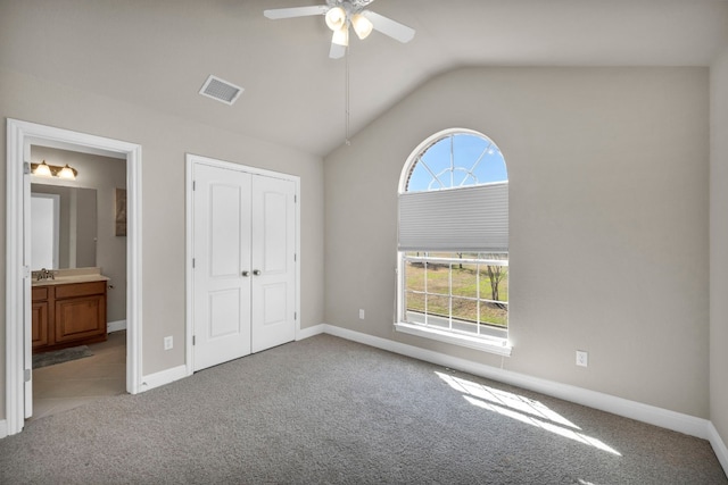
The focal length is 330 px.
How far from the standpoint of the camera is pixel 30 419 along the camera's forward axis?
240 cm

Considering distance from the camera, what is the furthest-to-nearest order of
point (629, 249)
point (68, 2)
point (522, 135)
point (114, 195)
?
point (114, 195) > point (522, 135) > point (629, 249) > point (68, 2)

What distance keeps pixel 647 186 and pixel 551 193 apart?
24.7 inches

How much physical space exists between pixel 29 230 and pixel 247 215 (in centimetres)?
176

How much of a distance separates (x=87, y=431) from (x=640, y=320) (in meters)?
4.06

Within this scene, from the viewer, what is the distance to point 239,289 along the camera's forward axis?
12.1 ft

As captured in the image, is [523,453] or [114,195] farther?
[114,195]

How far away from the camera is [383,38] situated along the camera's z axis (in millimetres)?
2822

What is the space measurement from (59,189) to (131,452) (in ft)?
13.1

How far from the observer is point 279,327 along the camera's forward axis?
4.09 meters

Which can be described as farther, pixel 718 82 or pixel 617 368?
pixel 617 368

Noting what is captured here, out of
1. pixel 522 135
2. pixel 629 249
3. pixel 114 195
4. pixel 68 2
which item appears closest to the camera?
pixel 68 2

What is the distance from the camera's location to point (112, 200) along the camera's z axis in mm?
4754

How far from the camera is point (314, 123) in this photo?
3812mm

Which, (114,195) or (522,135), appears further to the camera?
(114,195)

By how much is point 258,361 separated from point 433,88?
3.51 meters

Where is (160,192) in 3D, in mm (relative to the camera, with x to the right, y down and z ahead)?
(-1862, -459, 3014)

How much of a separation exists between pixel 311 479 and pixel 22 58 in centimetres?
327

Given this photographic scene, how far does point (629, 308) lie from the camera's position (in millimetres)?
2492

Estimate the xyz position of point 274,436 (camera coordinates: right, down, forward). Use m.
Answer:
(-0.61, 1.32, 2.23)

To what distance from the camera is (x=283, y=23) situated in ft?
8.27

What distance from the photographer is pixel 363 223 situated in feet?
13.7

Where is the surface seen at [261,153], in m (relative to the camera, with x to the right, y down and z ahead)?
(-1.20, -1.04, 3.84)
